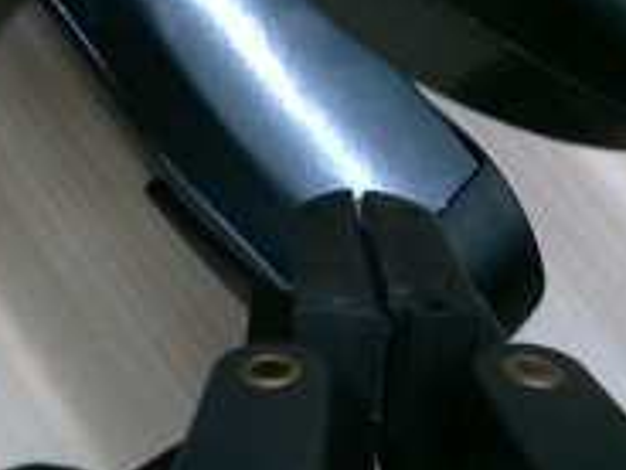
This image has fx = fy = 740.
### How far away does the spot at pixel 22,22 sit from the point where this was shot?
14.2 centimetres

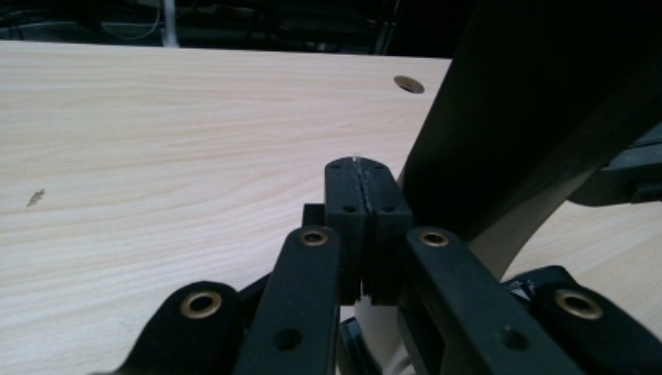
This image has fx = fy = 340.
### How far away does the spot at pixel 158,138 sit from the point where this was shot?
30.1 centimetres

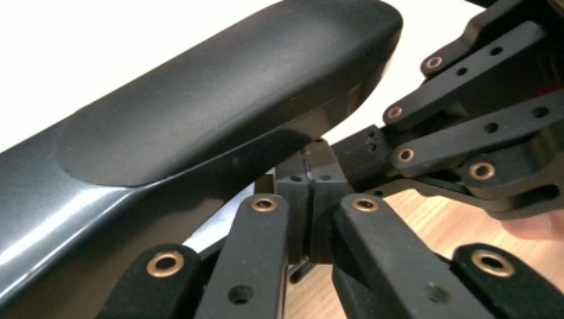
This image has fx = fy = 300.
### How far away does the spot at pixel 442,85 sit from the point where this was shot?
10.0 centimetres

